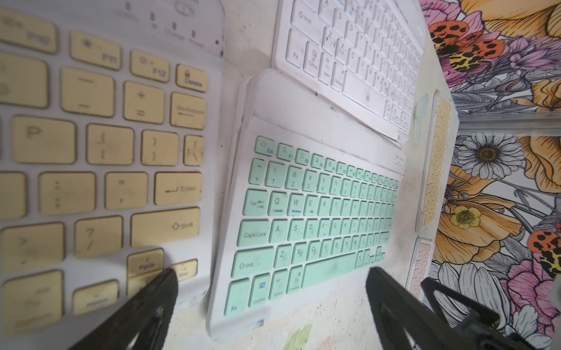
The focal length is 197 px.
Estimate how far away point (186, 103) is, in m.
0.091
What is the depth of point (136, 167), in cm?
8.2
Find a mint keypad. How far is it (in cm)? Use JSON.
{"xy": [309, 218], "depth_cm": 15.9}
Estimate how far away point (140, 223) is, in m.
0.085
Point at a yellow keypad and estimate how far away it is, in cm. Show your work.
Position in the image: (100, 142)
Edges: (110, 164), (111, 126)
Apparent size = √((111 − 110)² + (164 − 126)²) = 38 px
Real size ≈ 1.4 cm
Distance = focal length × real size / apparent size = 197 × 1.4 / 38 = 7.3 cm
